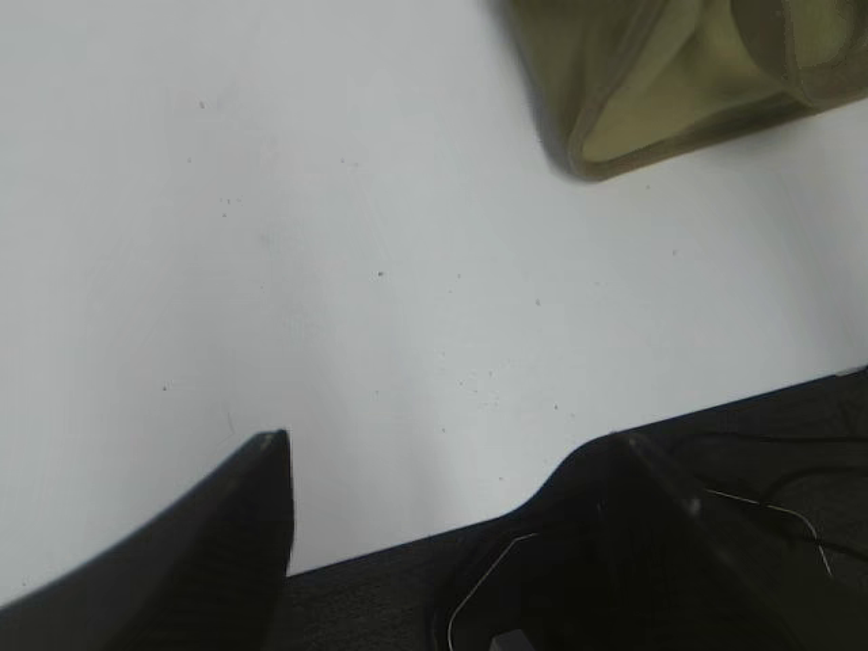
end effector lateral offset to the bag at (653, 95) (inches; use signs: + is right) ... 4.0
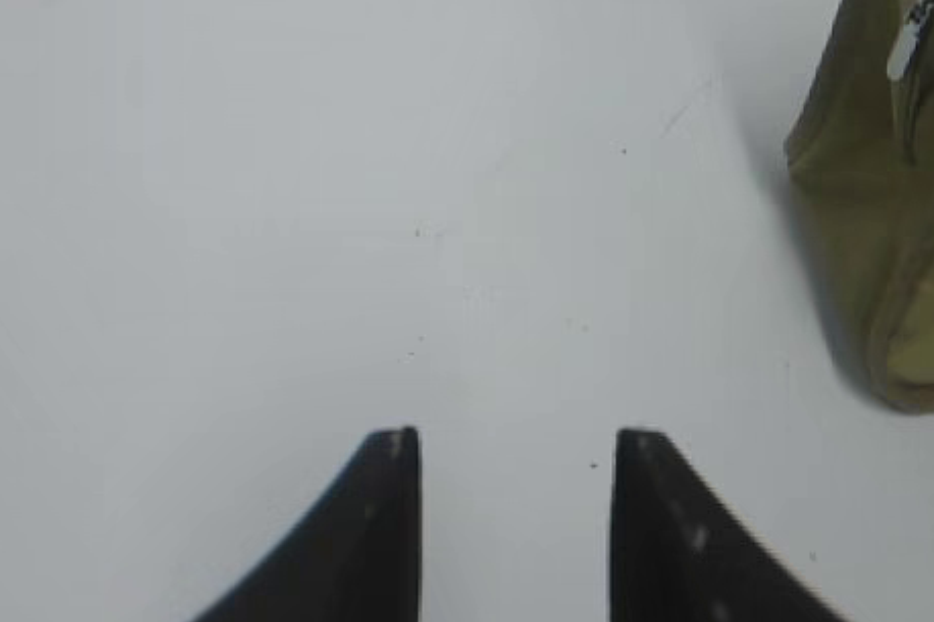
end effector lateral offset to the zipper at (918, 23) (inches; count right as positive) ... 5.9
